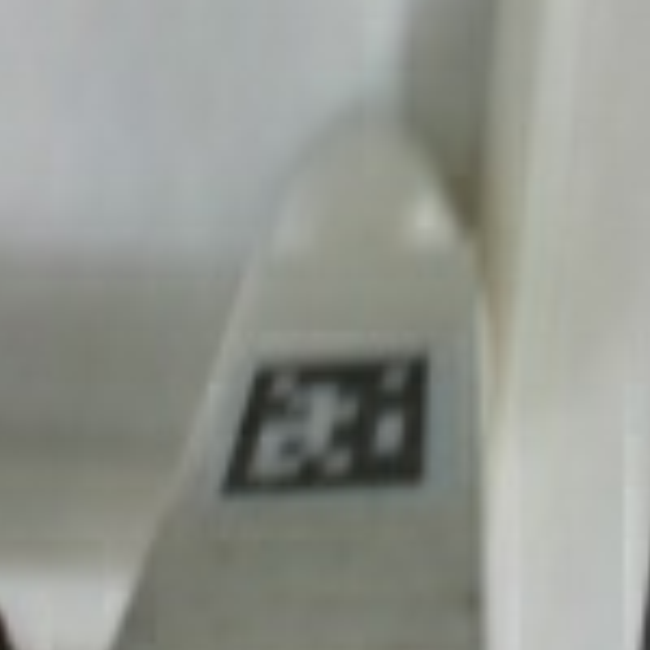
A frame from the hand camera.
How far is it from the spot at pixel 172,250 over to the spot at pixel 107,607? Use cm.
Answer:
3.5
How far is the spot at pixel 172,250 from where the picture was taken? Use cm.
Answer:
17.2
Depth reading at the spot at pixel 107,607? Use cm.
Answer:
15.6
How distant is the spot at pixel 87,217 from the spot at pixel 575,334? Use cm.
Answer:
7.9
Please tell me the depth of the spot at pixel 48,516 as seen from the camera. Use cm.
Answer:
16.0
